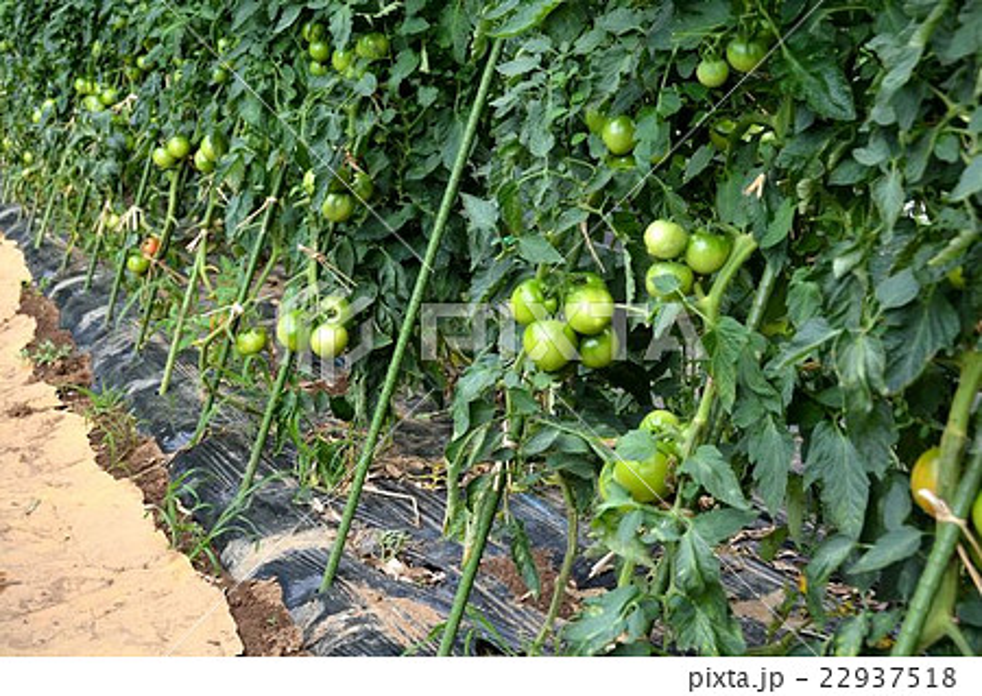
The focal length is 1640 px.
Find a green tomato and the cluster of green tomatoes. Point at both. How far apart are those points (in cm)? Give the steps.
Green tomato: pixel (647, 476), depth ≈ 186.1 cm
Cluster of green tomatoes: pixel (570, 328), depth ≈ 203.5 cm
Difference across the image ≈ 18.7 cm
Depth difference = 203.5 − 186.1 = 17.4 cm
Total distance = √(difference across the image² + depth difference²) = √(18.7² + 17.4²) = 25.5 cm
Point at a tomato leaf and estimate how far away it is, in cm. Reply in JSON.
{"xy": [839, 478], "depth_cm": 175.4}
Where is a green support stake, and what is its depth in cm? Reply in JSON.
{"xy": [413, 315], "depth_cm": 259.2}
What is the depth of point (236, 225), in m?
3.22
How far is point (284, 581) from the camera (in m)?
2.73
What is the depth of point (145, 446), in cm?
346.4
